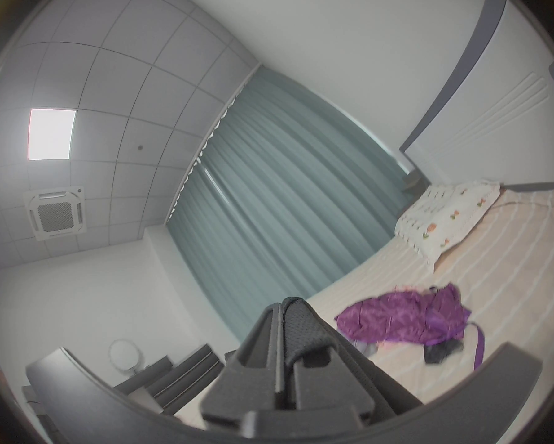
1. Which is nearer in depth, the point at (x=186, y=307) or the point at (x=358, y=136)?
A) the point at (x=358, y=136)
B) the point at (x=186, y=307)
A
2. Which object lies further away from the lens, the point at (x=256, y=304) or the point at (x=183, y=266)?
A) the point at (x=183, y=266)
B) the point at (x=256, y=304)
A
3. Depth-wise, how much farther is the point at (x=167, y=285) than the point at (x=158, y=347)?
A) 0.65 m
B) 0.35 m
A
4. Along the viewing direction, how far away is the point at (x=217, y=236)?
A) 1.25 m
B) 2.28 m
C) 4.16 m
B
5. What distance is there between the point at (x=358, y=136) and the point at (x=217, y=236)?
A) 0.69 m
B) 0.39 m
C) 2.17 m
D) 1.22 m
C
